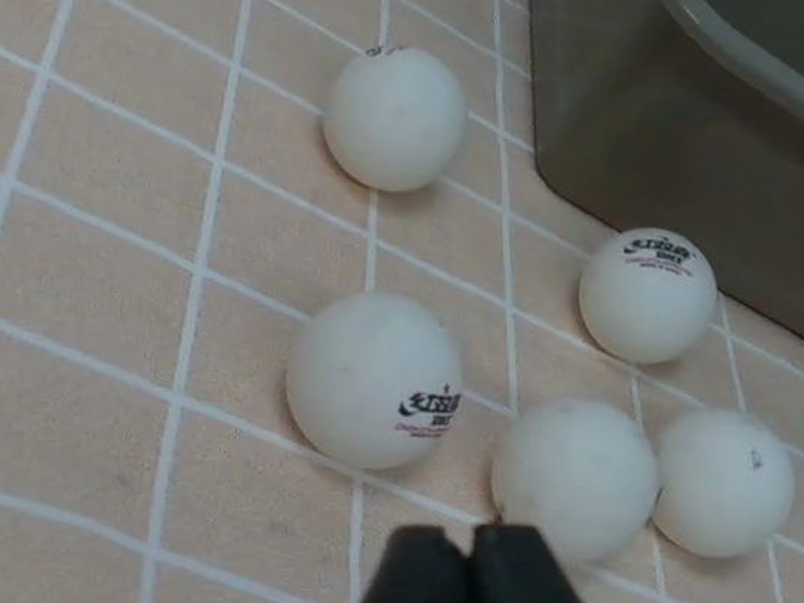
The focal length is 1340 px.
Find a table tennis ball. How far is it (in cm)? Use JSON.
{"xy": [646, 291], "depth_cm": 37.9}
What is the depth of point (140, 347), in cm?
29.5
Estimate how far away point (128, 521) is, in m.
0.27
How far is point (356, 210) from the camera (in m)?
0.37
